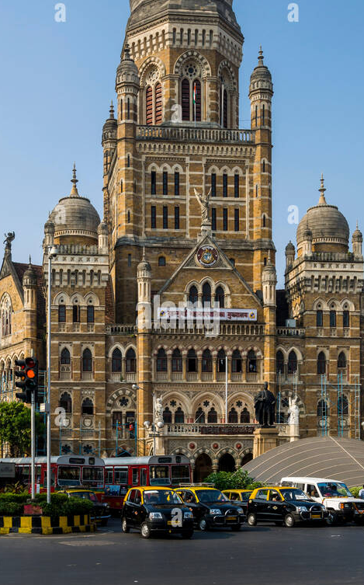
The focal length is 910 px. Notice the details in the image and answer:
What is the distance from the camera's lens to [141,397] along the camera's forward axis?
210ft

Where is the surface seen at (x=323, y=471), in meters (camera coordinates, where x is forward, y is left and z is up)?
(48.95, -7.65, -9.65)

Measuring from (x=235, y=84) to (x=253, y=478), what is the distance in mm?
37099

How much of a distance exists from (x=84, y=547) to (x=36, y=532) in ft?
20.7

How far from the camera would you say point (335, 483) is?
38.1 metres

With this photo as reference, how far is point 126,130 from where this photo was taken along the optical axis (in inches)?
2741

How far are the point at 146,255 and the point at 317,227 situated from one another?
1393 cm

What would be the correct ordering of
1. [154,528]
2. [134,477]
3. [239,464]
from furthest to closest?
[239,464]
[134,477]
[154,528]

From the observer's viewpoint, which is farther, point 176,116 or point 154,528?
point 176,116

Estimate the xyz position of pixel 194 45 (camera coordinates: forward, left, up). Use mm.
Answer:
(73826, -981, 19497)

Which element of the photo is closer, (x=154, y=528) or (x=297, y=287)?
(x=154, y=528)

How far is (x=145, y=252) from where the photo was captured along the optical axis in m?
69.6

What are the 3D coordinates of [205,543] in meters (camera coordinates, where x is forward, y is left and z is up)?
(27.17, -0.70, -7.57)

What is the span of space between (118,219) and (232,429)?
1890 cm

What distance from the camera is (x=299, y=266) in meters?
70.6

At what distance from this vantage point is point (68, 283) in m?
66.0

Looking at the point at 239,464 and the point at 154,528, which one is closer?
the point at 154,528

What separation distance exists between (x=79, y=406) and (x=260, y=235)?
19.4 metres

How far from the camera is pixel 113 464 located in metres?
46.6

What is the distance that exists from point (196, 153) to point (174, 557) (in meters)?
51.5

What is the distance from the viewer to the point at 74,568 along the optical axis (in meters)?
19.9

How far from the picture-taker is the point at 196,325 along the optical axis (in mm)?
66119

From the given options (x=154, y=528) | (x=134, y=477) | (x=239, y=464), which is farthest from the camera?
(x=239, y=464)
